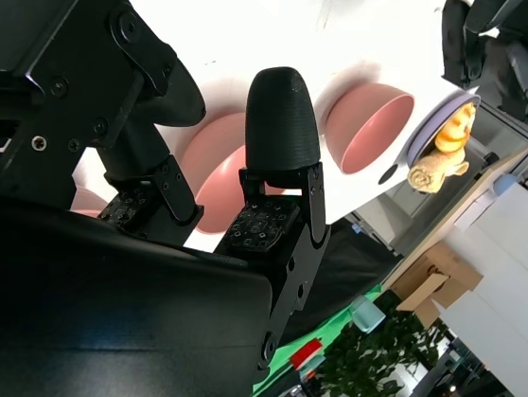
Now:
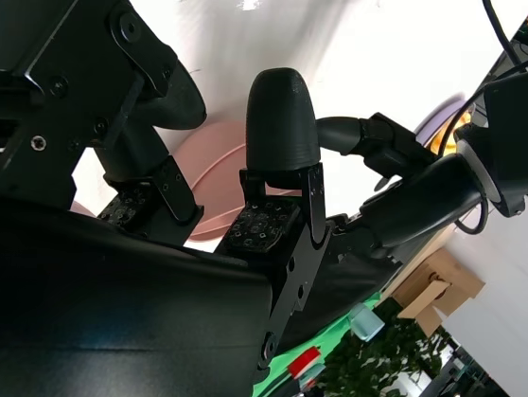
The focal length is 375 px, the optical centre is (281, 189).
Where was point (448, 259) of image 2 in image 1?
[446, 252]
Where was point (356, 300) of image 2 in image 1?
[357, 293]
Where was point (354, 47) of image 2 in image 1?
[365, 40]
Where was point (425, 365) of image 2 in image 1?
[422, 357]
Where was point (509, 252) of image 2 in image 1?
[507, 245]
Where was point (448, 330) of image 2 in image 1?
[445, 322]
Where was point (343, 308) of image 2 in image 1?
[344, 300]
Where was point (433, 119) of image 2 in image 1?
[439, 113]
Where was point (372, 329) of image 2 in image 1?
[373, 321]
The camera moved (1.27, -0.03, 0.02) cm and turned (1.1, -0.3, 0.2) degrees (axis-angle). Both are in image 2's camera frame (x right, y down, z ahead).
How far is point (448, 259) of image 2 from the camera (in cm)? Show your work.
Match in image 1: (446, 252)
Lens distortion: small
Corrected for the turn = (446, 252) rotated by (-1.1, 0.3, -0.2) degrees = (449, 259)
Shift in x = 449 - 448 = 1 px, too small to triangulate
Depth ~ 231.9 cm
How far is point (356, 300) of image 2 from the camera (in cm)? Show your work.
Match in image 1: (357, 293)
Lens distortion: small
Corrected for the turn = (357, 293) rotated by (-1.1, 0.3, -0.2) degrees = (360, 301)
Shift in x = 360 - 356 = 4 px, too small to triangulate
Depth ~ 106.5 cm
